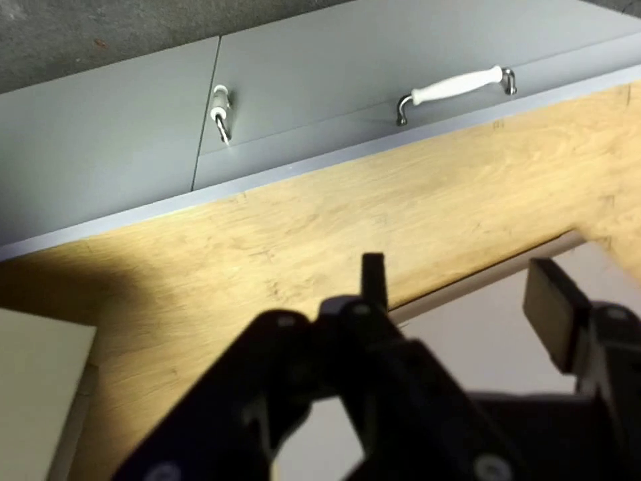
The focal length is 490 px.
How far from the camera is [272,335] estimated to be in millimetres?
116

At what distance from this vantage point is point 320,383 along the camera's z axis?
117 mm

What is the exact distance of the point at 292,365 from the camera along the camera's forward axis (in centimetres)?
11.1

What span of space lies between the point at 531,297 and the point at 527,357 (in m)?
0.339

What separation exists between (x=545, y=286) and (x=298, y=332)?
78 mm

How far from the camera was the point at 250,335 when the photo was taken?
0.119 metres

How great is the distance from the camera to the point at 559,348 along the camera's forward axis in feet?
0.426

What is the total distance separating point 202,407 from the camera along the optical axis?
0.307ft

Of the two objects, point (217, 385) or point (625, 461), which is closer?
point (625, 461)

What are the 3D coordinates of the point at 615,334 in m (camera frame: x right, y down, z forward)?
(0.070, 0.022, 0.111)

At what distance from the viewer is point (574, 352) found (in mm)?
122

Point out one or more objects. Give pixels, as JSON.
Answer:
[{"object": "wooden counter", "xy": [315, 234]}]

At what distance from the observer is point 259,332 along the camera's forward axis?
0.119 m

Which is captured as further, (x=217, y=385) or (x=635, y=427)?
(x=217, y=385)

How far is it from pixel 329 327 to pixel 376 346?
25 millimetres

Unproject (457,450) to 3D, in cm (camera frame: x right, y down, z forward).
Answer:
(2.0, 3.1, 7.0)

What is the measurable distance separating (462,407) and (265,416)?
0.040m
